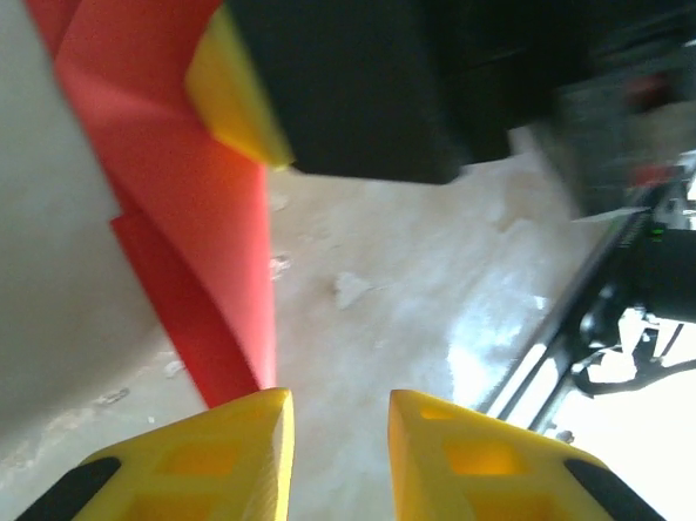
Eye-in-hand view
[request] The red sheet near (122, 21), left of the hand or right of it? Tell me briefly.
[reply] The red sheet? left.
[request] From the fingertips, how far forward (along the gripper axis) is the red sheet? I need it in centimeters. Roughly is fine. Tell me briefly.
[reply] 5cm forward.
